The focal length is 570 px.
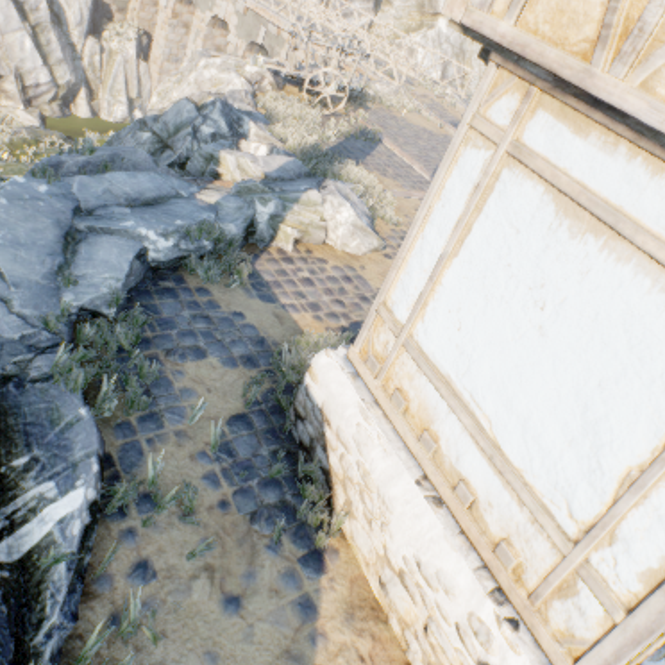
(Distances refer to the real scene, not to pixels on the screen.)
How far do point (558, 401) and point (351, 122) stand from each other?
12490 mm

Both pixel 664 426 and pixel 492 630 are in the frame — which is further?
pixel 492 630

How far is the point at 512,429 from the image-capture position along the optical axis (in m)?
3.96

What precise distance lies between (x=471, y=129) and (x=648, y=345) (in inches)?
76.7

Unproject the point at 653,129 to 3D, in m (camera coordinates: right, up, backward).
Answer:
(1.64, 1.04, -2.71)

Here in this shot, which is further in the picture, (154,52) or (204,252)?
(154,52)

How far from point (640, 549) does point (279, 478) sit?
307cm

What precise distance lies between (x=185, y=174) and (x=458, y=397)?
289 inches

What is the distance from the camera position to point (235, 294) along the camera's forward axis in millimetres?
7278

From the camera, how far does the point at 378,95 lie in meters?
17.7

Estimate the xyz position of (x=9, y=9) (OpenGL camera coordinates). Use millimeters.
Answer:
(-13795, 13952, -23713)

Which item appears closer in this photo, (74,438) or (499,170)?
(499,170)

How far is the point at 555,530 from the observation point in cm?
371

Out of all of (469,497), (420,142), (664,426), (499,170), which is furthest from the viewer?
(420,142)

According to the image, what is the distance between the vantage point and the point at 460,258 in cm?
421

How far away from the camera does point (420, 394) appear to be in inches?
185

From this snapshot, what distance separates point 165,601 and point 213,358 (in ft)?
8.26

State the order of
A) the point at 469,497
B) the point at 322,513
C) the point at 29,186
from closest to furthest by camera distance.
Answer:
the point at 469,497 → the point at 322,513 → the point at 29,186

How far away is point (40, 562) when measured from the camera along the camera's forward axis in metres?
4.08

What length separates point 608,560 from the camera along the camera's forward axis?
3.46 m

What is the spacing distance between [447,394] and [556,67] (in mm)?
2417

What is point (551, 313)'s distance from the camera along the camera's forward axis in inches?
142

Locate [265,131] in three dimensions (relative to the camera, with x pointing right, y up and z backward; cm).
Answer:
(-137, 425, -1156)
